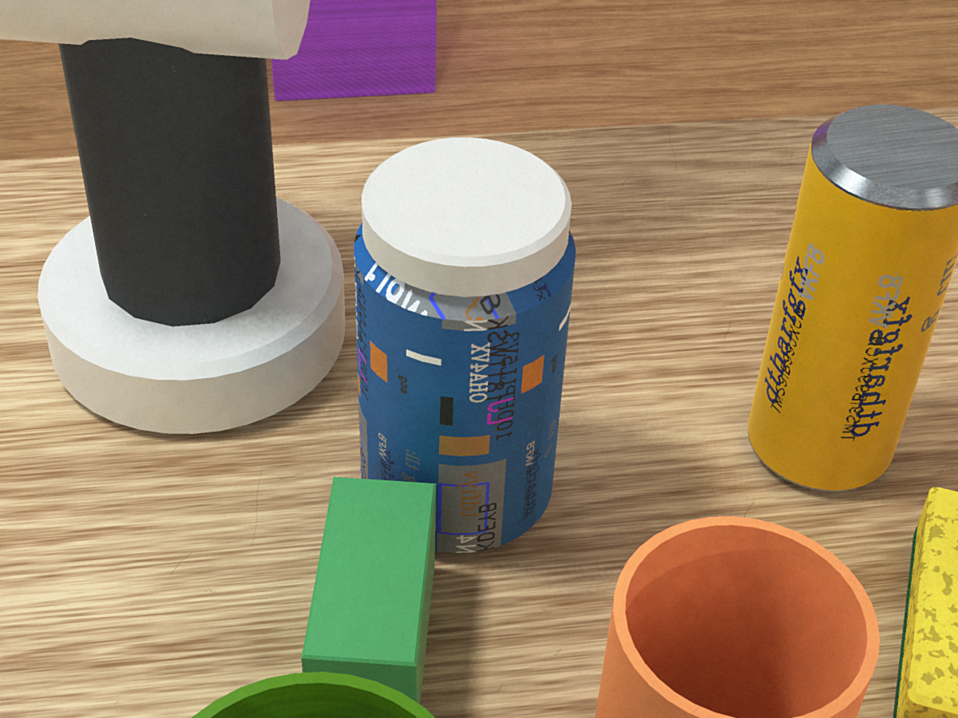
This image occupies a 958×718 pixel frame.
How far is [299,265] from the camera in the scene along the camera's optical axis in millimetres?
563

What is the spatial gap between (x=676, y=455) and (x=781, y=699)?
132 mm

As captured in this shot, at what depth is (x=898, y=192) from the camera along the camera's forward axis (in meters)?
0.444

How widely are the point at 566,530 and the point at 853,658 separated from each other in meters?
0.151

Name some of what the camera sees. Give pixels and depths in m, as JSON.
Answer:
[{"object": "jar", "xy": [464, 332], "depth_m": 0.433}, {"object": "box", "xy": [374, 583], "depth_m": 0.444}]

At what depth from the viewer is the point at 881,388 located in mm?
496

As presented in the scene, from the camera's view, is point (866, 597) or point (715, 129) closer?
point (866, 597)

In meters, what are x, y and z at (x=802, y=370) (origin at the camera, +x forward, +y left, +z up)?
(0.499, -0.108, -0.004)

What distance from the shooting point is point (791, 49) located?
6.885ft

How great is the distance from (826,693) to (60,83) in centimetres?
175.6

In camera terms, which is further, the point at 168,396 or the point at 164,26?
the point at 168,396

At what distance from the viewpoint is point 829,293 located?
1.556ft

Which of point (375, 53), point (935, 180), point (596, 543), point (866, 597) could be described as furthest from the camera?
point (375, 53)

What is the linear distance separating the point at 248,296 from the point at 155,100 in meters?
0.093

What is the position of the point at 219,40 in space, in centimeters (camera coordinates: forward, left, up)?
(45.0, 7.8, 9.6)

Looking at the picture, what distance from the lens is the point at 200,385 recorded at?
20.65 inches

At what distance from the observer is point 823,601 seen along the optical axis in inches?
15.53

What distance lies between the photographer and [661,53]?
6.821 ft
